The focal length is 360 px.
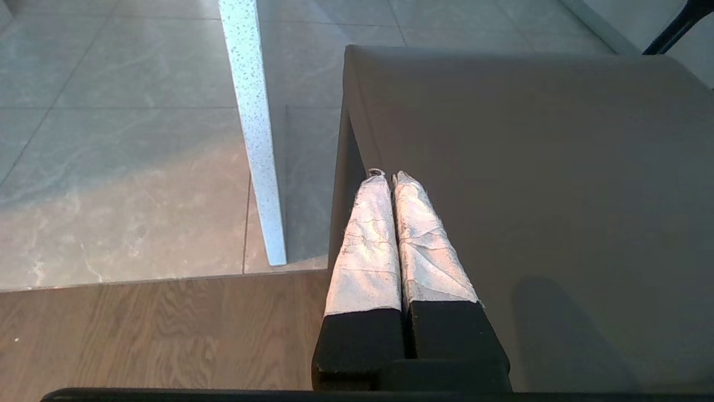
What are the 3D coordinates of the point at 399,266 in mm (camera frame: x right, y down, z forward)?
(10, 16, 96)

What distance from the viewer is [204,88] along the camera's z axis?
1.253m

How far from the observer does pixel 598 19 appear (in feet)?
5.797

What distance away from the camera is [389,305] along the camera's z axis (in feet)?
0.266

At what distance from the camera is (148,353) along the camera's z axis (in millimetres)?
711

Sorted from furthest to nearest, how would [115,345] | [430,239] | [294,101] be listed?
[294,101] → [115,345] → [430,239]

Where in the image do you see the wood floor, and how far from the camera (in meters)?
(140, 335), 0.729 meters

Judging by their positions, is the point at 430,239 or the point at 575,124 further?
the point at 575,124

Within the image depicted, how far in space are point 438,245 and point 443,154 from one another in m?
0.220

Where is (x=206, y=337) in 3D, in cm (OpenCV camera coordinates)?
(-31.6, 26.9, 74.3)

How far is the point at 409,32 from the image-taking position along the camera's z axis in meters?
1.654

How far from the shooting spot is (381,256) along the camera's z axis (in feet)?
0.311

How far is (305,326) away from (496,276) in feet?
2.044

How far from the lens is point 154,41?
1.400 meters

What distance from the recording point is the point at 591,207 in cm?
28.4

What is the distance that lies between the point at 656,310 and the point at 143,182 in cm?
107.4

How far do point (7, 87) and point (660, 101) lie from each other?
1.649 meters

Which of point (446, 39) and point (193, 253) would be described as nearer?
point (193, 253)
